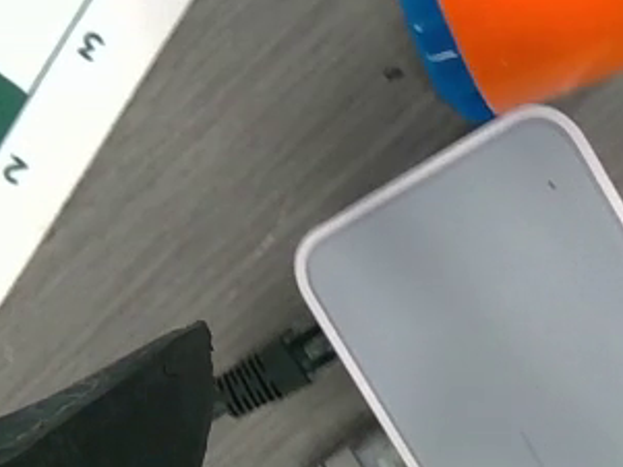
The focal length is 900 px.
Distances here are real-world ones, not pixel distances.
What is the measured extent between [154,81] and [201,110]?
0.01 m

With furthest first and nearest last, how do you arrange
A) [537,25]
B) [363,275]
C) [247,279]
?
[247,279], [363,275], [537,25]

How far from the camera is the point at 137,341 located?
0.781 ft

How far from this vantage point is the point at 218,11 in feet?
0.73

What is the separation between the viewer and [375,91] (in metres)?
0.21

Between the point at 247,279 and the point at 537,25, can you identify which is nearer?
the point at 537,25

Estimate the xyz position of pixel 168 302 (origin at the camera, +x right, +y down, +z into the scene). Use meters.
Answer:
(-0.034, 0.018, 0.235)

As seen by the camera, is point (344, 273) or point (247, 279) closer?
point (344, 273)

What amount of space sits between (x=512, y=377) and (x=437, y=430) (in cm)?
2.1

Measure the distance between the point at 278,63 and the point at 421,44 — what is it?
52 millimetres

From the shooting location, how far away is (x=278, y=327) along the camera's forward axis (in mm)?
227

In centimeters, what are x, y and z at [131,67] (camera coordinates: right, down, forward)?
(-4.2, -4.0, 22.8)

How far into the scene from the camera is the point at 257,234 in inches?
8.87

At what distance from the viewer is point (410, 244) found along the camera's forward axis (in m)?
0.19

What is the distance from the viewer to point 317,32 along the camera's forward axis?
215mm

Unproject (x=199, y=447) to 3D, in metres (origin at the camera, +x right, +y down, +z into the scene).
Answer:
(-0.017, 0.035, 0.150)

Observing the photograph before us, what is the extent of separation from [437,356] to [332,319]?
2.5 centimetres

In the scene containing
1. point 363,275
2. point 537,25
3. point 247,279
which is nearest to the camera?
point 537,25

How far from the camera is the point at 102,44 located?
0.753 ft

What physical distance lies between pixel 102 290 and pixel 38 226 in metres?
0.02

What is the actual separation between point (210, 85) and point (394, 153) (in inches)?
1.89

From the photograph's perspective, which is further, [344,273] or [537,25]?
[344,273]

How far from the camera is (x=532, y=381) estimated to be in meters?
0.19
